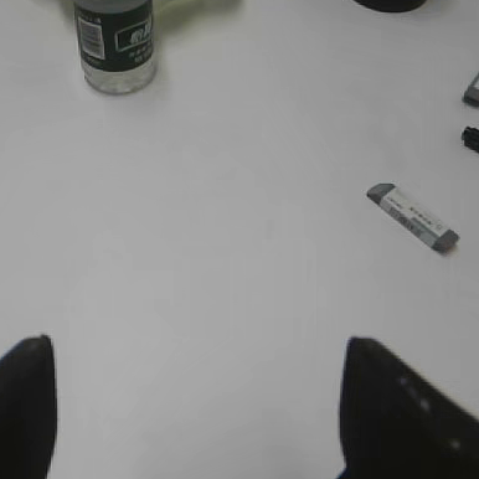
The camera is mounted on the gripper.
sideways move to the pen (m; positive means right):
+0.211
